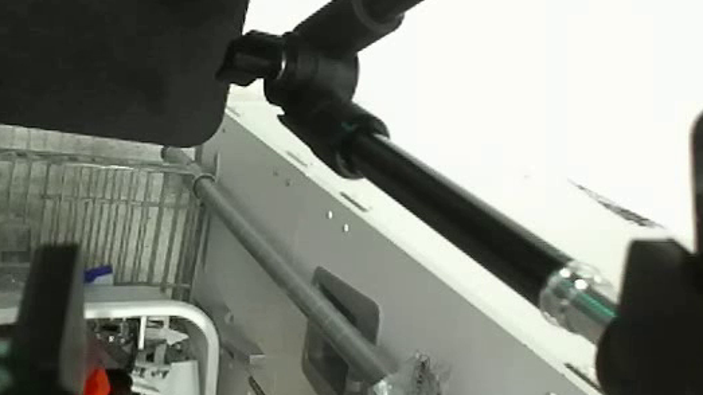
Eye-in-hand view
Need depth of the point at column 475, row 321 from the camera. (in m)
0.693 m
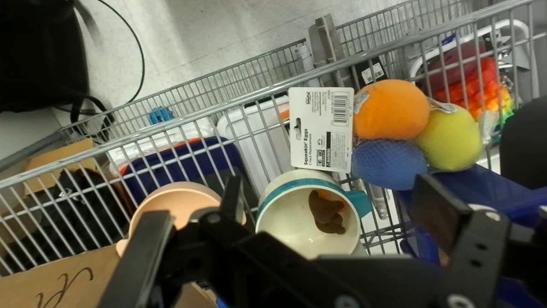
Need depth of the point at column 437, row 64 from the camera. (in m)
0.790 m
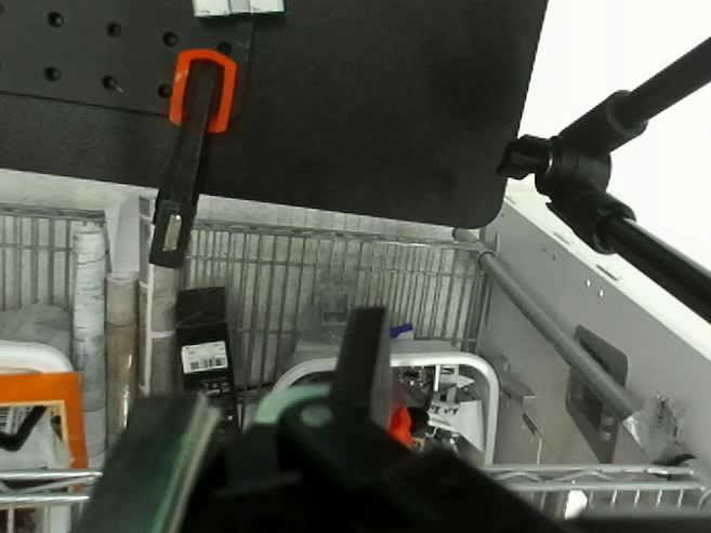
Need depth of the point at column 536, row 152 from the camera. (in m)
0.376 m
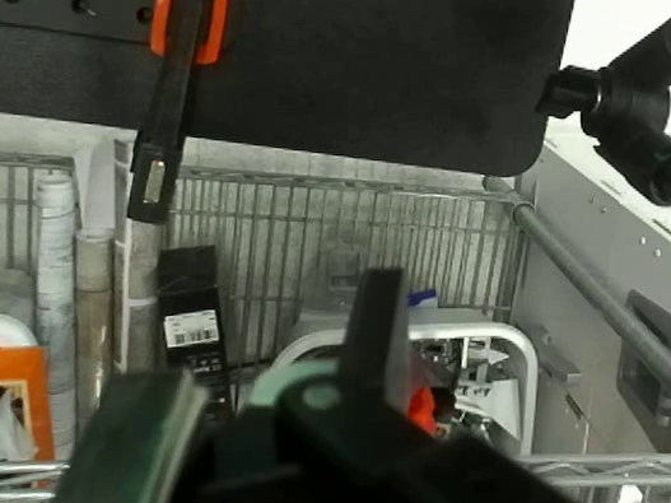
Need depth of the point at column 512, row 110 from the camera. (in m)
0.439 m
